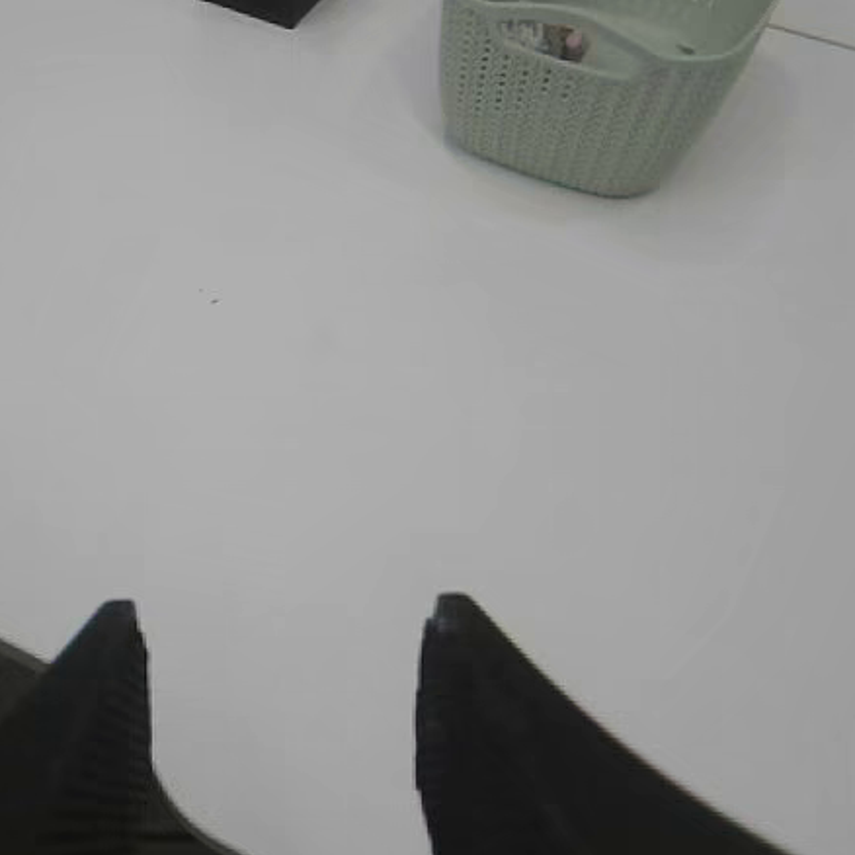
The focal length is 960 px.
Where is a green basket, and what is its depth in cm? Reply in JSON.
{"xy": [604, 123], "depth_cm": 46.7}
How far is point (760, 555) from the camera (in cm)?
38.3
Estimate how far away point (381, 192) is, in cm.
51.0
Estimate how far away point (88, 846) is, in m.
0.087
